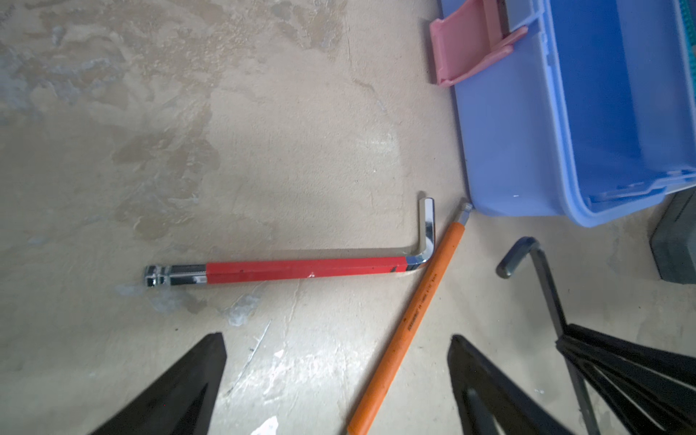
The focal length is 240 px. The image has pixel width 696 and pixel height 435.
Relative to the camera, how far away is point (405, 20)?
199mm

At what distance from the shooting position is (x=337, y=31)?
17.6cm

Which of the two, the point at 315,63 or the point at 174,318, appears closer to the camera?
the point at 174,318

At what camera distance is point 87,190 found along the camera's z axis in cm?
11.9

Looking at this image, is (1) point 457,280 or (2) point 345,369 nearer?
(2) point 345,369

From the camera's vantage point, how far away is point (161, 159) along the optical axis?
0.430 ft

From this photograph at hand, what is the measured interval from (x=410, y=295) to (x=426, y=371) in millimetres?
56

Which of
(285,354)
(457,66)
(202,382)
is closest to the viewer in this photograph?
(202,382)

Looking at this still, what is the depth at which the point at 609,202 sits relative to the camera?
0.168 meters

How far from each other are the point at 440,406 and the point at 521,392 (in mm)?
159

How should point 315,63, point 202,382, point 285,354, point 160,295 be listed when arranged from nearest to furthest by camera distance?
1. point 202,382
2. point 160,295
3. point 285,354
4. point 315,63

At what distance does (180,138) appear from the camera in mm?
135

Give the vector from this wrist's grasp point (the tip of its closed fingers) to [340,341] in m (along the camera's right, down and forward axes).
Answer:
(0.005, 0.030, 0.067)

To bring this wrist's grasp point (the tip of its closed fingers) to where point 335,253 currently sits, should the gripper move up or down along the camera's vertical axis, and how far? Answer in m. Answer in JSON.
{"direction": "up", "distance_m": 0.024}

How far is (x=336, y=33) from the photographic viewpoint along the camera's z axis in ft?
0.576

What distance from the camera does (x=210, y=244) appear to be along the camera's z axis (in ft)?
0.449

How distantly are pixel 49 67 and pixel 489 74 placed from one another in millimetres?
258

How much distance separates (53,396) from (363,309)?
6.23 inches

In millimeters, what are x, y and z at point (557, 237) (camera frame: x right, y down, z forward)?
(237, 27, 257)

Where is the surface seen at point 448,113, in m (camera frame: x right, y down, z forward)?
(0.099, -0.078, 0.211)

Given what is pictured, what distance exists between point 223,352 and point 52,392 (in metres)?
0.088

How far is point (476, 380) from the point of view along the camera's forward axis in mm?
76

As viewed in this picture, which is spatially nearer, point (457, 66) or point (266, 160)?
point (266, 160)

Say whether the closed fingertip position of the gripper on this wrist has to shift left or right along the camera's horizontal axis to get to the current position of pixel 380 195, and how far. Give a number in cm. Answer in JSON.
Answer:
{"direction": "right", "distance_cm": 3.5}

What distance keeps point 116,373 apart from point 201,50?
166 mm

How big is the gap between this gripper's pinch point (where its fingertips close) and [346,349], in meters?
0.077

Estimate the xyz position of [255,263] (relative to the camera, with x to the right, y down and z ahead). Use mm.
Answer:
(-44, 28, 137)
